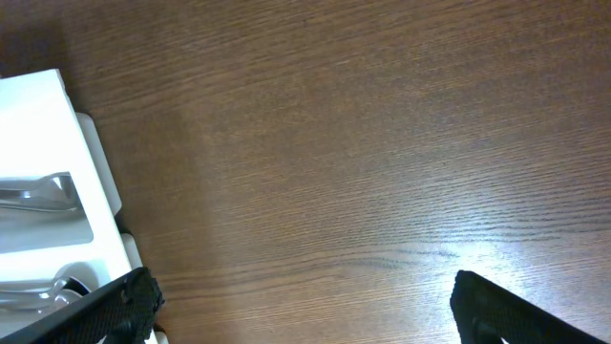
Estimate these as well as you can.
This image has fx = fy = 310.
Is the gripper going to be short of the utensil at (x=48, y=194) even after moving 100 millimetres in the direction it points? yes
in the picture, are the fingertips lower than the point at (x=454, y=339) no
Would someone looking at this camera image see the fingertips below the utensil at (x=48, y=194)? yes
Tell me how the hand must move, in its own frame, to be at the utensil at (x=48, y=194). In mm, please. left by 216 millimetres / down by 54 millimetres / forward by 153 millimetres
